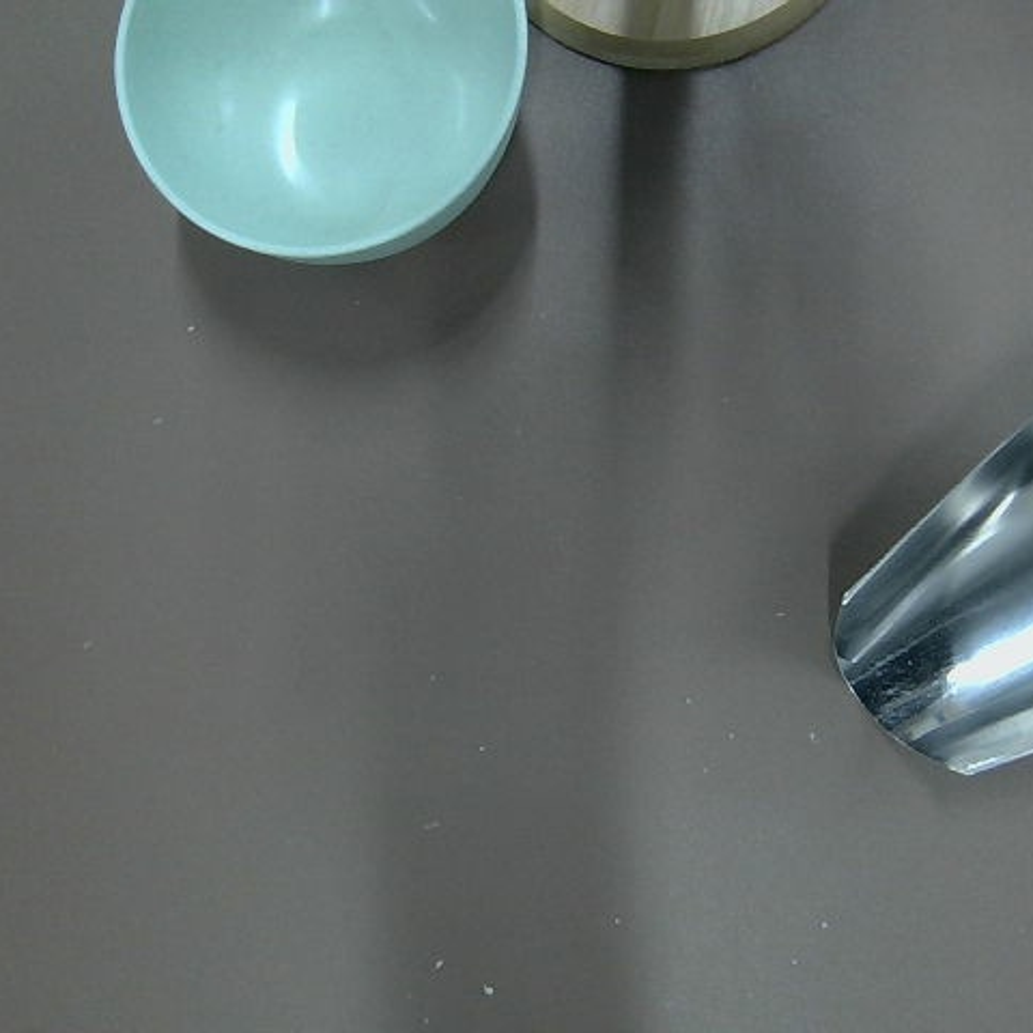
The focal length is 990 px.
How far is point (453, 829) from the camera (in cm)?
35.1
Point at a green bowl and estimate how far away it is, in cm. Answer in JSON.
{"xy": [319, 130], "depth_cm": 36.5}
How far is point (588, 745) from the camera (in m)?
0.348
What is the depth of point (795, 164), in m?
0.354
